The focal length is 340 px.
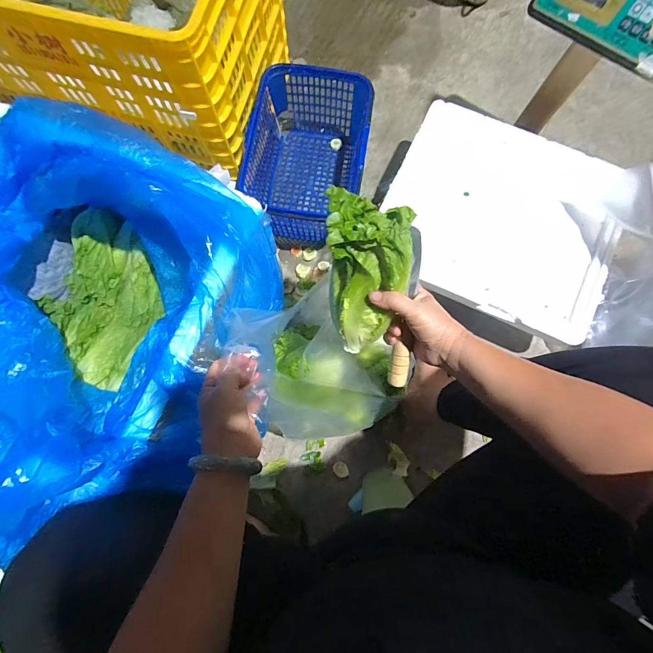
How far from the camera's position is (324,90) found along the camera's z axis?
0.757m

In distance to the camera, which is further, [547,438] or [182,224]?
[182,224]

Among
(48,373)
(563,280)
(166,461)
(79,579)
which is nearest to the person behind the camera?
(79,579)

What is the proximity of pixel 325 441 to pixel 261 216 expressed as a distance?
464mm

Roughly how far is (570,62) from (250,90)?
62.1cm

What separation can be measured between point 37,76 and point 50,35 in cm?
14.2

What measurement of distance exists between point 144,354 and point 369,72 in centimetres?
89.9

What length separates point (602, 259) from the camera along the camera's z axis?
0.659 metres

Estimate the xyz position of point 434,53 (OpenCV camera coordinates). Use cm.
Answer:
(28.9, -73.1, 90.7)

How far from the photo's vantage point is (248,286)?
0.476 meters

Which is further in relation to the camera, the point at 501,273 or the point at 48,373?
the point at 501,273

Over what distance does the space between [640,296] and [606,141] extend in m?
0.505

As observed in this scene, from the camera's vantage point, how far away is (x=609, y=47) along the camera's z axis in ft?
1.792

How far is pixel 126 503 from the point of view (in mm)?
409

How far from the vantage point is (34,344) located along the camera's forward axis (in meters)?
0.564

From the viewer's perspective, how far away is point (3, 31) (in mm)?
549

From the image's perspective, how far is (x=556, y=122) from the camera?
2.800 feet

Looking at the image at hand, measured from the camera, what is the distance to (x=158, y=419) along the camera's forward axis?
0.430 m

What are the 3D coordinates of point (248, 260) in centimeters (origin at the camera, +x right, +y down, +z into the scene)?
(-10.7, -9.0, 46.1)

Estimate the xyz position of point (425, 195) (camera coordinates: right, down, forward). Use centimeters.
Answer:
(20.4, -26.8, 69.3)

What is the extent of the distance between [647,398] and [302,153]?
818 millimetres

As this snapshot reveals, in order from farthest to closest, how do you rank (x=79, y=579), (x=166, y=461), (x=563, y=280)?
(x=563, y=280) → (x=166, y=461) → (x=79, y=579)

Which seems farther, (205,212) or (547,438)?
(205,212)
